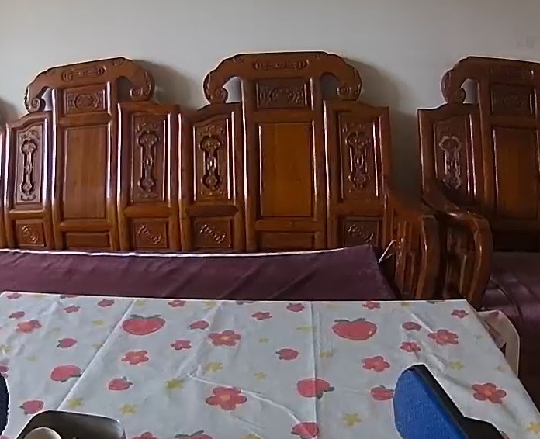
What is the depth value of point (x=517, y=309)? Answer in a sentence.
The z-distance from the camera to point (x=517, y=309) is 1.02 m.
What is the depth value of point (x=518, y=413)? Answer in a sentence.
The z-distance from the camera to point (x=518, y=413) is 0.56 m.
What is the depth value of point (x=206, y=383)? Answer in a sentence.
The z-distance from the camera to point (x=206, y=383) is 0.67 m.
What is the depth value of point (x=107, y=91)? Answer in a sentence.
The z-distance from the camera to point (x=107, y=91) is 1.58 m.
